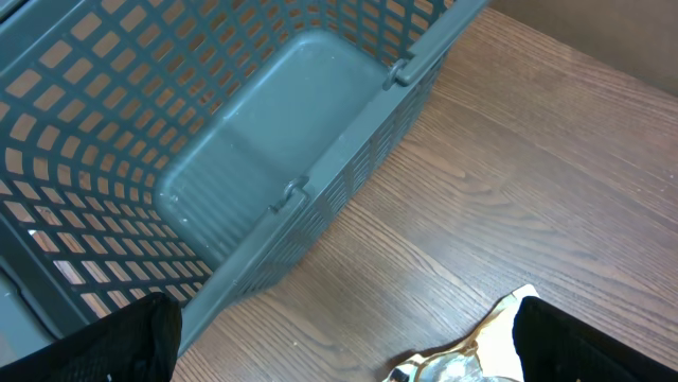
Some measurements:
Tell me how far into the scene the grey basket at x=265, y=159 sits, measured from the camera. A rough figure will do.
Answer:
About 49 centimeters.
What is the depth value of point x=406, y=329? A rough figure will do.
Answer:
Close to 43 centimeters.
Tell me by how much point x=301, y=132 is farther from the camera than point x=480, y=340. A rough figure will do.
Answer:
8 centimeters farther.
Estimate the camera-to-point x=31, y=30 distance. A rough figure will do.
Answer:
Roughly 29 centimeters from the viewpoint.
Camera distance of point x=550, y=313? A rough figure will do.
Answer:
Point x=550, y=313 sits about 8 centimeters away.
